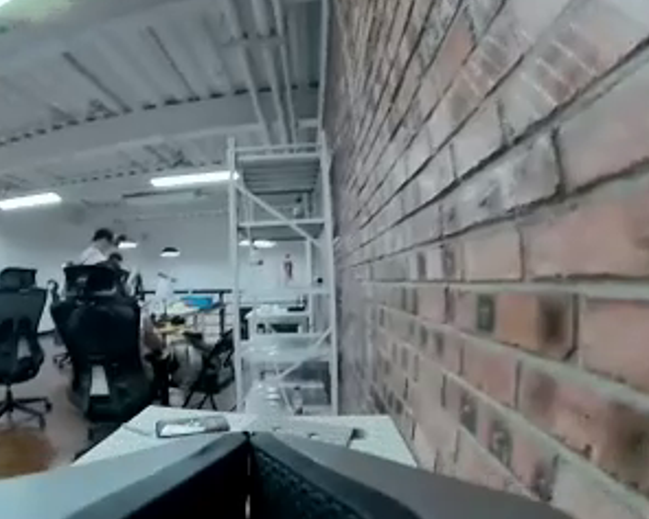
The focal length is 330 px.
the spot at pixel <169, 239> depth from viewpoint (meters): 3.7
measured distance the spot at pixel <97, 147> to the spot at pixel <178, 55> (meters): 1.4
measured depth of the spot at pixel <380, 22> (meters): 0.6
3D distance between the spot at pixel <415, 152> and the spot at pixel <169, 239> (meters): 3.7
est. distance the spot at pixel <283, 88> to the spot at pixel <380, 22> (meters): 2.0
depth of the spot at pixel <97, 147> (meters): 2.7
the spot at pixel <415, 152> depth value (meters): 0.6
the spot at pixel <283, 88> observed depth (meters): 2.4
